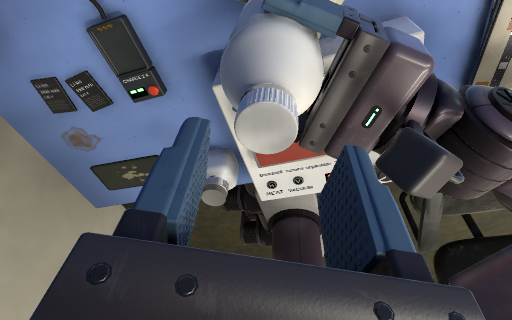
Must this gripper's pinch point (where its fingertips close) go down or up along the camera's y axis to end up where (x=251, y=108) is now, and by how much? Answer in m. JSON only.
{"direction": "up", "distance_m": 0.027}

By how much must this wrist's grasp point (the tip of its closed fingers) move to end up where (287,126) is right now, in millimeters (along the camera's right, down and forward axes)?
(10, -19, 14)

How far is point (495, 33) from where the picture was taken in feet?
1.160

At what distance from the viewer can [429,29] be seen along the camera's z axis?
0.375 metres

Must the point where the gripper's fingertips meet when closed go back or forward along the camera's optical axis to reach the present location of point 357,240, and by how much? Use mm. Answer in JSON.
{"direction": "back", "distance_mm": 36}

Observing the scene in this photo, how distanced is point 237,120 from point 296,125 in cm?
3.0

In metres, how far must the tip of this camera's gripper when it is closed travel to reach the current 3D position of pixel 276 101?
0.032

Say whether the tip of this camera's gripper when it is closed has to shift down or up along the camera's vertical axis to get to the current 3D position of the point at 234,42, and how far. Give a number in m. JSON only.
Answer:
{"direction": "up", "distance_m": 0.076}

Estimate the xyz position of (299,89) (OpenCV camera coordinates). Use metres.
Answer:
(0.026, -0.042, 0.168)

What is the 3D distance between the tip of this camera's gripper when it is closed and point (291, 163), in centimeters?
32.7

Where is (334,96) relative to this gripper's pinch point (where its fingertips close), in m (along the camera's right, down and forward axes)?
(0.049, -0.046, 0.066)

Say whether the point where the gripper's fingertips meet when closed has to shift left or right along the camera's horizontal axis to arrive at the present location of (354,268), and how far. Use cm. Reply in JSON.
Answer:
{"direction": "right", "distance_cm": 2.6}

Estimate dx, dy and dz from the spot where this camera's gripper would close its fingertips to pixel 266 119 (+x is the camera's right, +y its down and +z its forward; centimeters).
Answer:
(-0.1, -2.2, 1.3)

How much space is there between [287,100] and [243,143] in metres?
0.033

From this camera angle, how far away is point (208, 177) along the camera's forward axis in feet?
1.615

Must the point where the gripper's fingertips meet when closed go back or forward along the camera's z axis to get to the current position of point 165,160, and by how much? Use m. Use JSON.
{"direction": "back", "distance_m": 0.038}

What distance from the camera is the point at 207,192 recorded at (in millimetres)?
472

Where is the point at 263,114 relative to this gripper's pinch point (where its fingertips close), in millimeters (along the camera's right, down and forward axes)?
(-3, -25, 11)

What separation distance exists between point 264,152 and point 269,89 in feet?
0.113

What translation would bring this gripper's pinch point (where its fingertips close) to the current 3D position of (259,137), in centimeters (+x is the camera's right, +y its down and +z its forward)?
(-0.4, -1.4, 2.0)
